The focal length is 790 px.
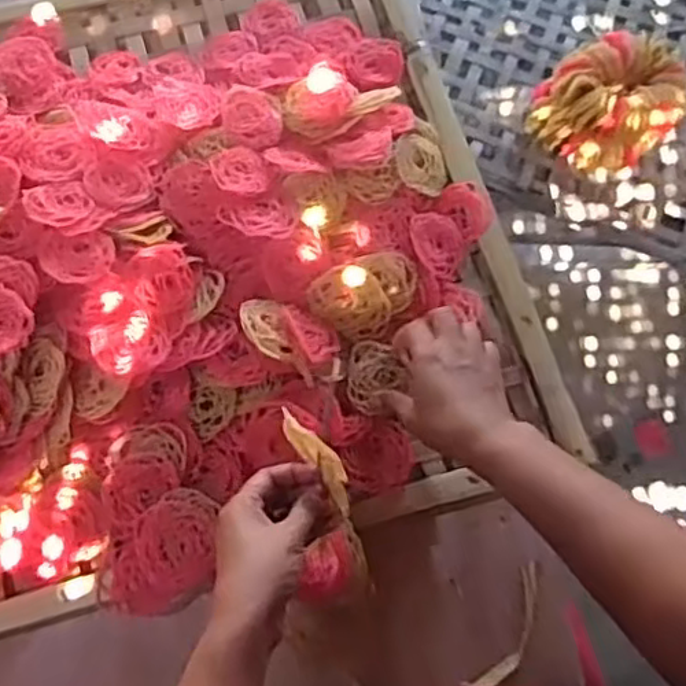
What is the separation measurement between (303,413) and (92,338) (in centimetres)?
18.8

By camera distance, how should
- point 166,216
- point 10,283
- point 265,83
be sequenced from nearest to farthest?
point 10,283, point 166,216, point 265,83

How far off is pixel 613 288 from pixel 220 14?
40.96 inches

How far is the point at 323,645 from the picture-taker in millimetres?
657

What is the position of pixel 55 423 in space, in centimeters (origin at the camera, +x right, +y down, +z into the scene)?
(-23.8, 6.6, 64.2)

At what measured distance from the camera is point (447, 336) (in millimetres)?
659

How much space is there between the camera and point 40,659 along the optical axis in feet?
2.105

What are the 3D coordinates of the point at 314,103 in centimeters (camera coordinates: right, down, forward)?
(-2.8, -23.2, 75.2)

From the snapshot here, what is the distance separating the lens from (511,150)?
1319 millimetres

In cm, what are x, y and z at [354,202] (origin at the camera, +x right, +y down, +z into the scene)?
(1.0, -13.4, 74.8)

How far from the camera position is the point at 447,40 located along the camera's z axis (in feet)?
4.502

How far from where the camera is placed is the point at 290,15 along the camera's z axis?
0.841m

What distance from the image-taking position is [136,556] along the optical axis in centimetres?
65.0

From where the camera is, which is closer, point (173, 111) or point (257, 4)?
point (173, 111)

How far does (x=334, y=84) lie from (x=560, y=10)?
82.2 cm

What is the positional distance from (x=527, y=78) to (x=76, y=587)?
109.3 centimetres

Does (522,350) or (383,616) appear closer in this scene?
(383,616)

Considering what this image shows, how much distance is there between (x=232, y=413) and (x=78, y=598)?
194 millimetres

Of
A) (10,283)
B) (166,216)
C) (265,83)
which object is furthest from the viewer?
(265,83)

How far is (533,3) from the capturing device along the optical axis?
4.626 feet

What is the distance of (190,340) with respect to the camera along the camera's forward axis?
66.9cm

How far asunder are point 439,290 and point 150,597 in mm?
365

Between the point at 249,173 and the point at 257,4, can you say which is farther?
the point at 257,4
